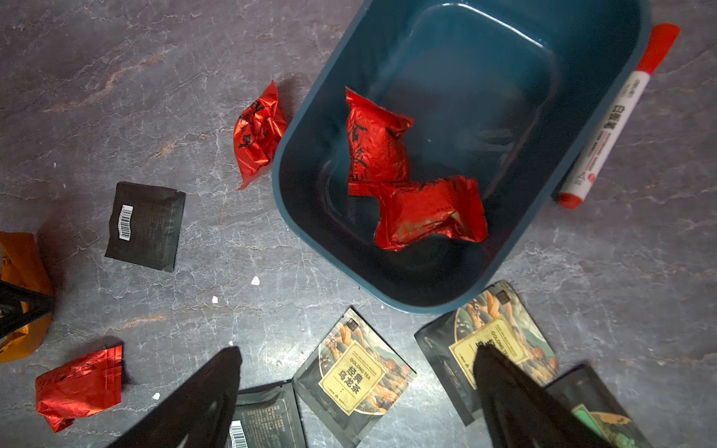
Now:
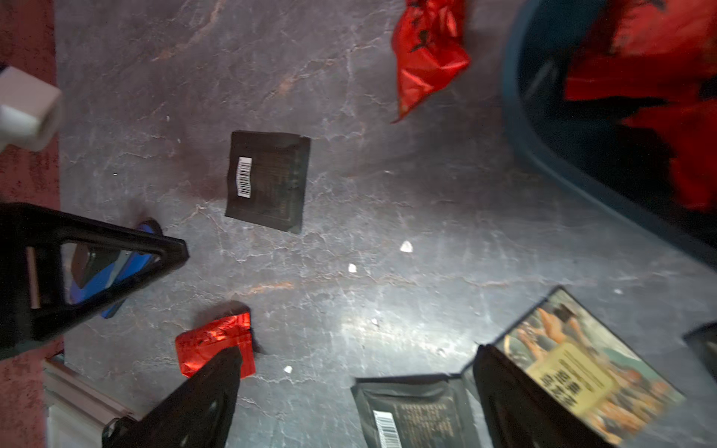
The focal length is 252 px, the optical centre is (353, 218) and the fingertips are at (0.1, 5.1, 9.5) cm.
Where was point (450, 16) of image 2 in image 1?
[274, 123]
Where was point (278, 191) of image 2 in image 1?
[155, 235]
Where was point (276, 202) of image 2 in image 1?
[153, 244]
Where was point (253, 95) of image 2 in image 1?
[139, 154]
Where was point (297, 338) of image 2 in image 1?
[166, 365]
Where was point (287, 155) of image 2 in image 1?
[164, 206]
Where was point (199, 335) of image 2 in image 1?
[62, 372]
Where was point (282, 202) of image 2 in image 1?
[157, 245]
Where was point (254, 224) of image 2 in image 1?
[133, 264]
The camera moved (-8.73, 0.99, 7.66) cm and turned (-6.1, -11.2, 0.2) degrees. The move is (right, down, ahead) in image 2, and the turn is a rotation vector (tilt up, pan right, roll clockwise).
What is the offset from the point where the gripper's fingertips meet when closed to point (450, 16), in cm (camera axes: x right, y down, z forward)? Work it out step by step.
Same point in image 1: (274, 123)
Lens distortion: small
Without the rotation = (274, 123) rotated by (6.1, 11.2, -0.2) degrees = (323, 96)
Disparity in x = 323 - 450 = -127 px
Pixels from centre = 323 - 353 = -30 px
Depth = (focal length * move right - pixels from centre * move ahead) / disparity = (252 * (-8.73) - (-30) * 7.66) / (-127) = (-2199.96 - (-229.8)) / (-127) = -1970.16 / (-127) = 15.5 cm
Right of the camera: about 6.0 cm
Down from the camera: about -11.6 cm
From the fingertips = (right, down, depth) - fingertips = (6.0, -11.6, 15.5) - (0.1, 5.1, 9.5) = (5.9, -16.7, 6.0) cm
Between the fingers? no
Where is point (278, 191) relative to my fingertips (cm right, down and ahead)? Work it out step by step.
Same point in image 1: (155, 235)
Lens distortion: small
Without the rotation = (155, 235) rotated by (6.1, 11.2, -0.2) degrees = (225, 208)
Disparity in x = 225 - 278 = -53 px
Pixels from centre = 225 - 353 = -128 px
Depth = (focal length * move right - pixels from centre * move ahead) / disparity = (252 * (-8.73) - (-128) * 7.66) / (-53) = (-2199.96 - (-980.48)) / (-53) = -1219.48 / (-53) = 23.0 cm
Right of the camera = (x - centre x) * depth / focal length = (278 - 353) * 23.0 / 252 = -6.8 cm
Down from the camera = (y - centre y) * depth / focal length = (191 - 218) * 23.0 / 252 = -2.5 cm
From the fingertips = (right, down, depth) - fingertips = (-6.8, -2.5, 23.0) - (0.1, 5.1, 9.5) = (-6.9, -7.6, 13.5) cm
Between the fingers? no
